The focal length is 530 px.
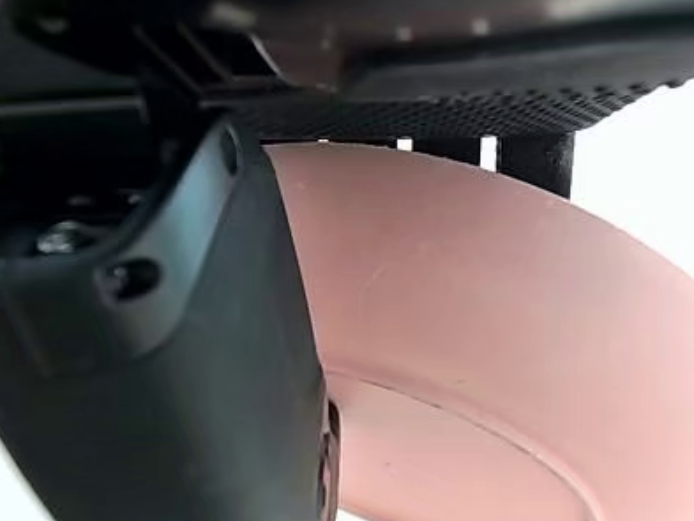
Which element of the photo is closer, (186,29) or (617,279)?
(186,29)

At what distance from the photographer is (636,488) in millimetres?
104

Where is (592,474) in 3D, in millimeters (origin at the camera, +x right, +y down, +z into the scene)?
(47, 41, 98)

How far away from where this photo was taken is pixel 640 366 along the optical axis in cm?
9.2

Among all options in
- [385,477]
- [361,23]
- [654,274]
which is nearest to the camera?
[361,23]

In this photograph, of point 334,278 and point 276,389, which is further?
point 334,278

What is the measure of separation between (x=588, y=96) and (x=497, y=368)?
0.048 meters

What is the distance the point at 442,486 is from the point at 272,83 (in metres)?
0.140

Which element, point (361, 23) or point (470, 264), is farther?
point (470, 264)

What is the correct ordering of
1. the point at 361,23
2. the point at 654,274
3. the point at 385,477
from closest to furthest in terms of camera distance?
the point at 361,23 < the point at 654,274 < the point at 385,477

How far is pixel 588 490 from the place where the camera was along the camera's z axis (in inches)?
4.10

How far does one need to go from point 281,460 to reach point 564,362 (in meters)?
0.052

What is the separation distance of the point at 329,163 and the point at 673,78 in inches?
2.46

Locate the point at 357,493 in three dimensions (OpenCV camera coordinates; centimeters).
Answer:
(0.4, 7.8, 17.8)

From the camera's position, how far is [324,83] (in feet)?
0.209

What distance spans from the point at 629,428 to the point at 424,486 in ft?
0.290

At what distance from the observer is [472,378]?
0.092 metres

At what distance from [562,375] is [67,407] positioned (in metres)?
0.075

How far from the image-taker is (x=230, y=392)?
0.062 meters

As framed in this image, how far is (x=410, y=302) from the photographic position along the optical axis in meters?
0.095

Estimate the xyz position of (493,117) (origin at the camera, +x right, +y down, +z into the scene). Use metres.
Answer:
(0.023, -0.023, 0.083)

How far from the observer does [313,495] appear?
0.089 meters

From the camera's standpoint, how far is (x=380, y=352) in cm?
9.5
